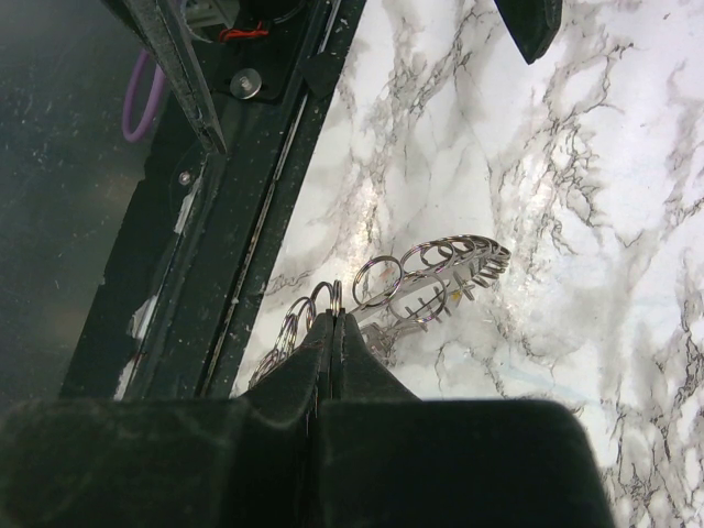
(1) Is pixel 674,156 in front of pixel 9,241, as seen from the camera?
Solution: Yes.
(2) What's the depth to pixel 200,212? Reply in plain English.
Solution: Looking through the camera, pixel 200,212 is about 37.7cm away.
(3) For this photo, is pixel 343,106 or pixel 642,161 closer to the camera? Reply in plain English.
Solution: Measured from the camera, the closer of pixel 343,106 and pixel 642,161 is pixel 642,161.
(4) Where along the depth axis is pixel 514,395, counting from the camera? Reply in plain English.
Solution: Pixel 514,395 is at a depth of 30.0cm.
(5) What's the z-distance of pixel 661,215 from the camera? Reply in plain English.
Solution: The estimated depth of pixel 661,215 from the camera is 30.1cm.
